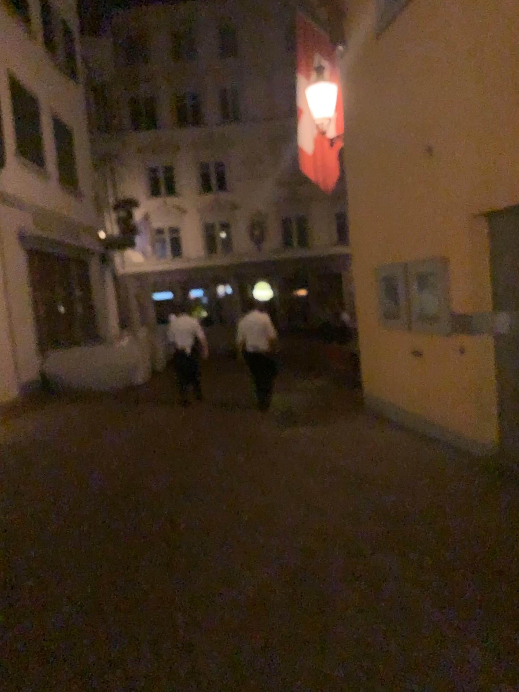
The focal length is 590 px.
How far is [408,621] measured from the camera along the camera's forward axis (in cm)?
269

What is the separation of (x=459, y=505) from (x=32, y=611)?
2764 mm

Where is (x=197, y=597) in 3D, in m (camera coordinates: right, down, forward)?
(-0.32, 1.36, 3.08)

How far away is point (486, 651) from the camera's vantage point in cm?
244

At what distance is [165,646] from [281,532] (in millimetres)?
1342

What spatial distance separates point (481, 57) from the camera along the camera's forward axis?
4348 millimetres

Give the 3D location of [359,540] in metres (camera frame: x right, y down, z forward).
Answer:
(0.63, 1.25, 3.64)

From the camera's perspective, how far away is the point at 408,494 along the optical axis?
14.4 ft

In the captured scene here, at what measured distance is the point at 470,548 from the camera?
3369mm

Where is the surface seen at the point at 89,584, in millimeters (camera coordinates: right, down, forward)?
(-960, 1393, 3330)

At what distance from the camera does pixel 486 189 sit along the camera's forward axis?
448 cm

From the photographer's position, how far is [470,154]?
4.60 m

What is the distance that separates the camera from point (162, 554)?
365 centimetres

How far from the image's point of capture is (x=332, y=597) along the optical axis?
297 cm
